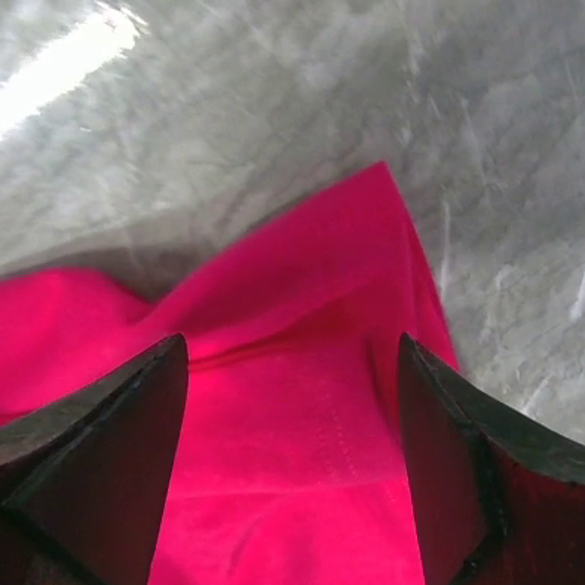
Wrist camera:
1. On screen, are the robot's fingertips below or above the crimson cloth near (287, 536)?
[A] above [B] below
A
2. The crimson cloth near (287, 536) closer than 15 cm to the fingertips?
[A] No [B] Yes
B
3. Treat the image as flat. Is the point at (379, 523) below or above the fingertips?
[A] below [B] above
A
